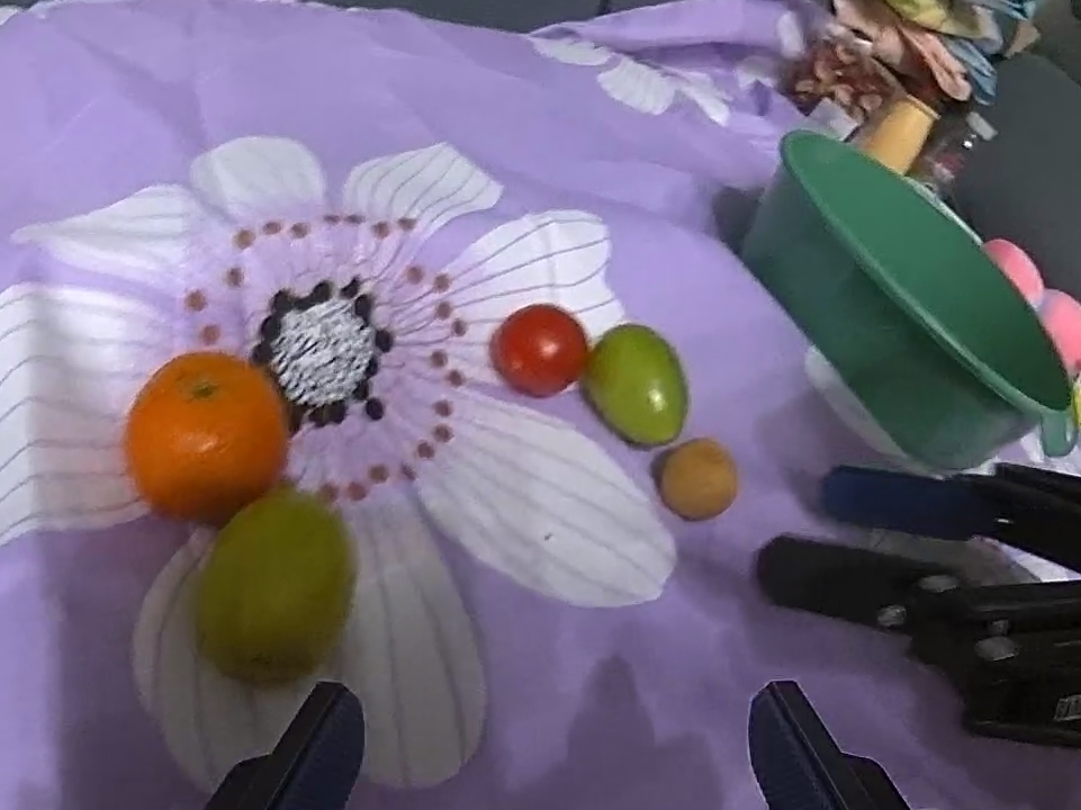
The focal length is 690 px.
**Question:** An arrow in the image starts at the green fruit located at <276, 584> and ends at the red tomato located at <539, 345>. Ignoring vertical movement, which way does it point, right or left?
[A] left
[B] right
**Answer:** [B] right

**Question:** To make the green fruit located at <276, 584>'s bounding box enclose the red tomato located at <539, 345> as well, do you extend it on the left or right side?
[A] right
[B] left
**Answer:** [A] right

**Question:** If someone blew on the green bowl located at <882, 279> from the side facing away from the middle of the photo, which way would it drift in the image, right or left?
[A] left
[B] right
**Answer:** [A] left

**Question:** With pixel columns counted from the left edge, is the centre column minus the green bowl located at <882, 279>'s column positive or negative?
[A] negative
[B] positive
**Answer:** [A] negative

